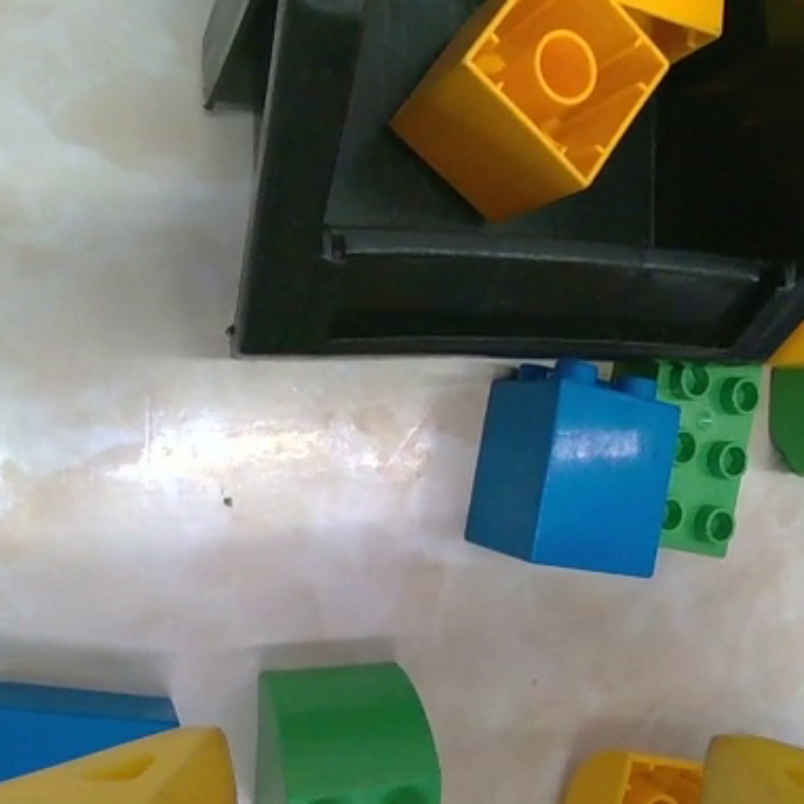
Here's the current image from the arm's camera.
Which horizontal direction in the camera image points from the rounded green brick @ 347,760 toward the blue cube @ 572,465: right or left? right
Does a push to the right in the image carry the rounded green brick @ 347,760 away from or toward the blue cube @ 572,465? toward
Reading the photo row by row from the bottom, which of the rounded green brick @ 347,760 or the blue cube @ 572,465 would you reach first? the rounded green brick
